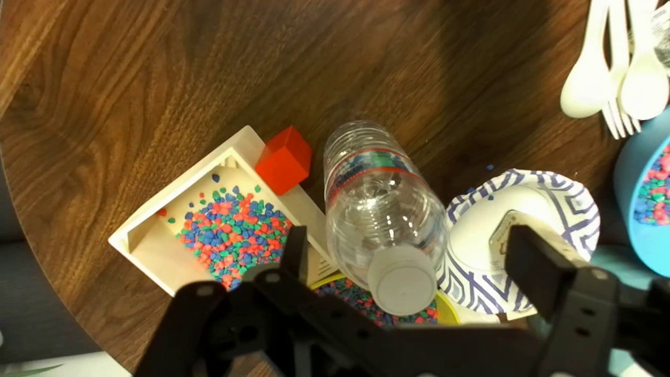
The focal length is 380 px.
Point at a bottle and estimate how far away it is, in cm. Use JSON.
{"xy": [384, 208], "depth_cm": 18.6}
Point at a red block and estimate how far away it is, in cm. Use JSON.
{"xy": [282, 166], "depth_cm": 28.2}
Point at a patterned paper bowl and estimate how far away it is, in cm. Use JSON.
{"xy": [538, 192], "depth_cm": 35.6}
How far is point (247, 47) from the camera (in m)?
0.30
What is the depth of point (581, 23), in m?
0.30
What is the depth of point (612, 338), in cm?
8.4
